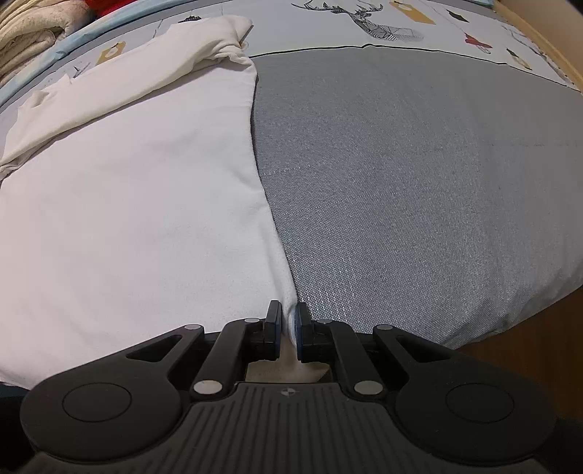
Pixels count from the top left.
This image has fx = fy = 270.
Which is nearer to us in this shot, the spot @ column 419, row 175 or the pale blue printed sheet @ column 328, row 26?
The spot @ column 419, row 175.
From the camera, how far is point column 147, row 201?
203 millimetres.
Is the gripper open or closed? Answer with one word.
Closed
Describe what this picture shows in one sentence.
A black gripper holds the edge of a piece of white fabric that lies partly folded on a grey surface with a printed border, with a brown floor visible at the corners.
What's the spatial distance between point column 147, row 201 and the pale blue printed sheet @ column 328, row 26?
366 millimetres.
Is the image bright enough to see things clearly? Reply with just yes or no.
Yes
Quick one: depth of point column 168, row 100?
251 millimetres.
